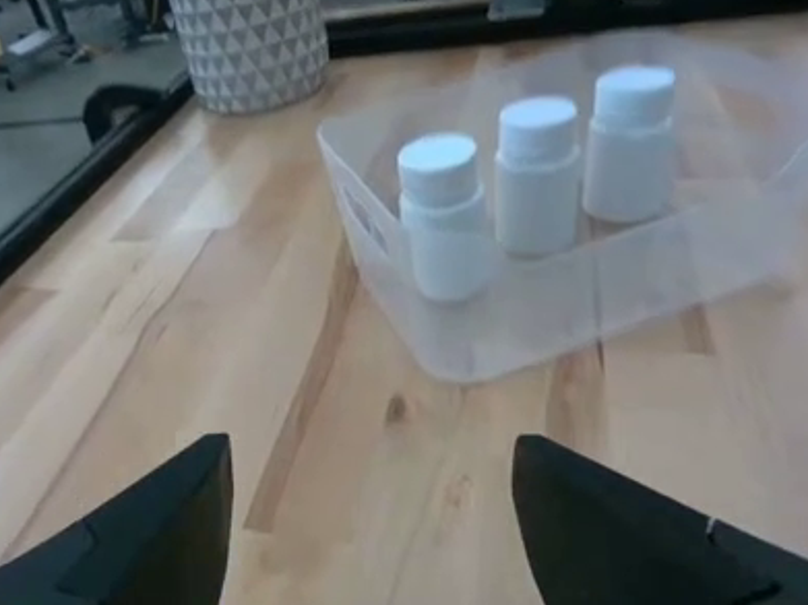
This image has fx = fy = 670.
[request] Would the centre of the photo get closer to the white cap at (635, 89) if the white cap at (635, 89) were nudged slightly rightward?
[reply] no
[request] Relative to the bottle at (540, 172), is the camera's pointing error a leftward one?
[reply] yes
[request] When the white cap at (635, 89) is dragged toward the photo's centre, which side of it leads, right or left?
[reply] left
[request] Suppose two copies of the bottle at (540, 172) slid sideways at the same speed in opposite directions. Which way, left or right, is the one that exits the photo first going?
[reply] right
